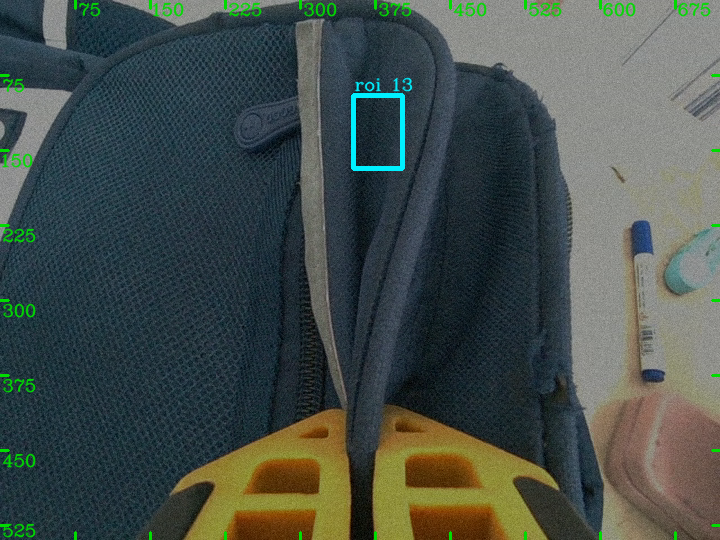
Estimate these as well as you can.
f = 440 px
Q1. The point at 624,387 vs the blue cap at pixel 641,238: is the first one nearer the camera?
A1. Yep

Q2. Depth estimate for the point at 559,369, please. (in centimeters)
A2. Around 7.7cm

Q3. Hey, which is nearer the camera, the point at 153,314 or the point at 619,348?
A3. The point at 153,314

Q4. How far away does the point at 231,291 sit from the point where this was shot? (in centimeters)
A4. Around 11.5cm

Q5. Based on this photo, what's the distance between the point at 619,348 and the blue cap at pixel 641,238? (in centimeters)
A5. Around 10.3cm

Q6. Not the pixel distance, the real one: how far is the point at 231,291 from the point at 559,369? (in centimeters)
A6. Around 7.9cm

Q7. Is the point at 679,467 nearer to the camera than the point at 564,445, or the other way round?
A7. The point at 564,445

